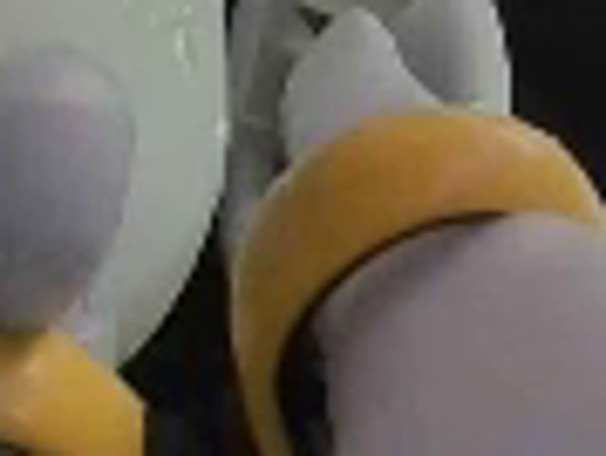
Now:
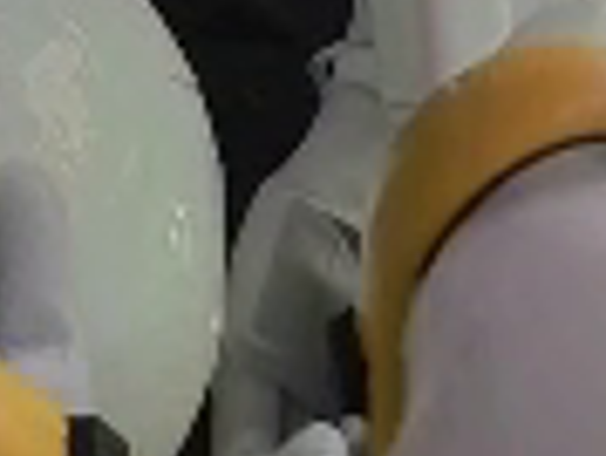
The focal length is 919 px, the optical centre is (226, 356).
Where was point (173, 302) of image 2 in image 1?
[180, 122]
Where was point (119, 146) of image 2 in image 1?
out of view
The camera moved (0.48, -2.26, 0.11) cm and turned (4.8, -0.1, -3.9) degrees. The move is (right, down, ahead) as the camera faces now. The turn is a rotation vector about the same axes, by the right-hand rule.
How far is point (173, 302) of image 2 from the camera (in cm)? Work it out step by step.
In image 1: (180, 122)
Lens distortion: too large to triangulate
Depth ≈ 23.1 cm
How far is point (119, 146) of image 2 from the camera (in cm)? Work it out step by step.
In image 1: out of view, so can't triangulate
Depth ≈ 21.7 cm
